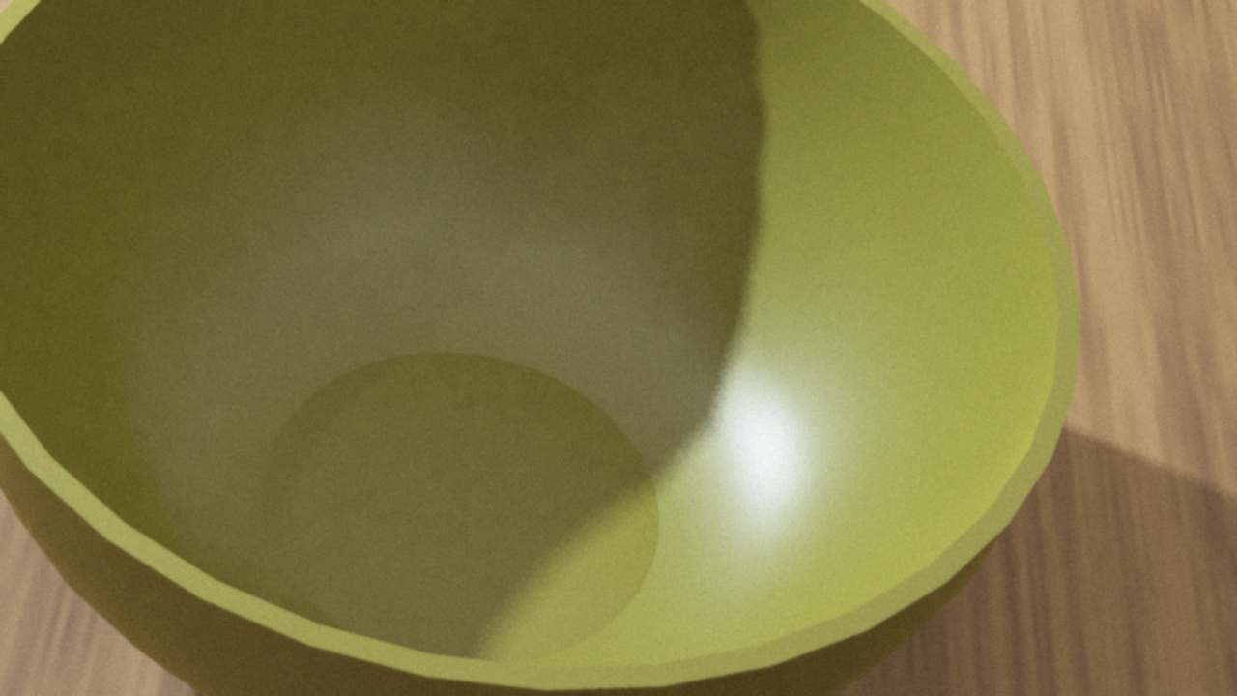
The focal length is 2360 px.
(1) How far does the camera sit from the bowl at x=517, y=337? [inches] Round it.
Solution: Around 15 inches
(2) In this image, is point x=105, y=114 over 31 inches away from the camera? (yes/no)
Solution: No
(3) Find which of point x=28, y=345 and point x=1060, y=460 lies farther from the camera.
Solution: Point x=1060, y=460
